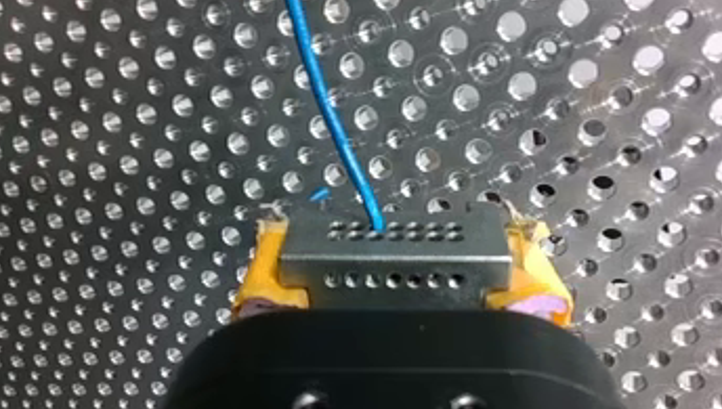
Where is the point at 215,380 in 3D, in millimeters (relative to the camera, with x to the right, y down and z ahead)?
(-18, 22, 80)

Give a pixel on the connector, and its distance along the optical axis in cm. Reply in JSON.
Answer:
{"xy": [397, 282], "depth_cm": 12.0}

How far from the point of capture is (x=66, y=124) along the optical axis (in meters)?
0.299

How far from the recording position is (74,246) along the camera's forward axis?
0.328m

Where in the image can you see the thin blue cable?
(317, 84)

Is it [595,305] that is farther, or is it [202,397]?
[595,305]

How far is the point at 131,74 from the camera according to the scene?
0.276m

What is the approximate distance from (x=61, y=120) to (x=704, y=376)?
0.961ft

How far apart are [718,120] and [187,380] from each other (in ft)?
0.602

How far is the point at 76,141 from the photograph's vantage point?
11.83 inches

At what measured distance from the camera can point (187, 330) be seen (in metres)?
0.321

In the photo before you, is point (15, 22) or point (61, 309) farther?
point (61, 309)

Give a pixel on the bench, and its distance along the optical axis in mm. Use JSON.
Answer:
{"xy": [687, 158], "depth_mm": 203}

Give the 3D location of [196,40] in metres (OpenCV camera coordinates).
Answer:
(-0.066, -0.066, 0.256)

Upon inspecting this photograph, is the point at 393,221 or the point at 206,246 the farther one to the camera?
the point at 206,246

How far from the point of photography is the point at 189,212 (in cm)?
29.2

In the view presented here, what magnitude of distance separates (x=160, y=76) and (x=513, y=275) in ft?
0.653

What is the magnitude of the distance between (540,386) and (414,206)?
173 millimetres

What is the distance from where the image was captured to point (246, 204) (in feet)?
0.911

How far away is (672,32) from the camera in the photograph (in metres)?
0.191
